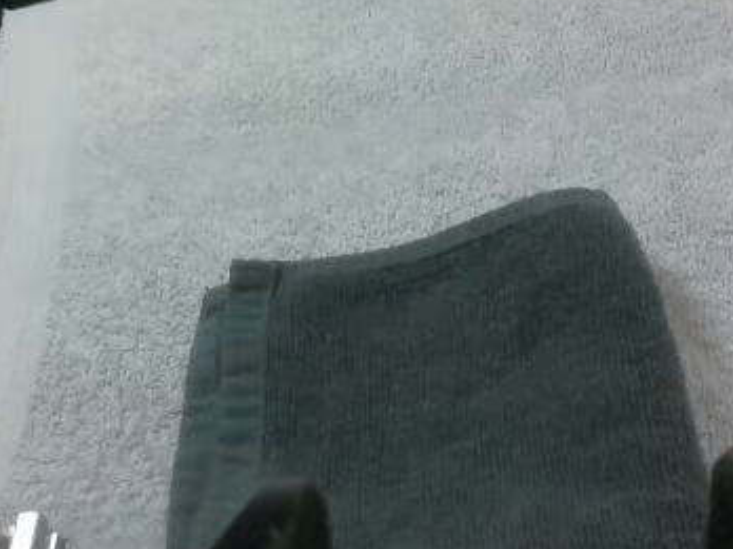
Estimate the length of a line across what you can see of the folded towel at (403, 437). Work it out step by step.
Real size ≈ 14.2 cm
Endpoints: (174, 469), (687, 398)
Size in the image = √((687 - 174)² + (469 - 398)²) = 518 px
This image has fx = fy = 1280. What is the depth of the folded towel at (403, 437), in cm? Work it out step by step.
Depth = focal length · real size / size in the image = 1280 · 14.2 / 518 = 35.1 cm
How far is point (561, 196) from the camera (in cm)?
37.4
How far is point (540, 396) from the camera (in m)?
0.337
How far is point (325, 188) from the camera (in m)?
0.429
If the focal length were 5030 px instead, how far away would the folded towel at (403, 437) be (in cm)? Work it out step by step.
Depth = focal length · real size / size in the image = 5030 · 14.2 / 518 = 137.9 cm
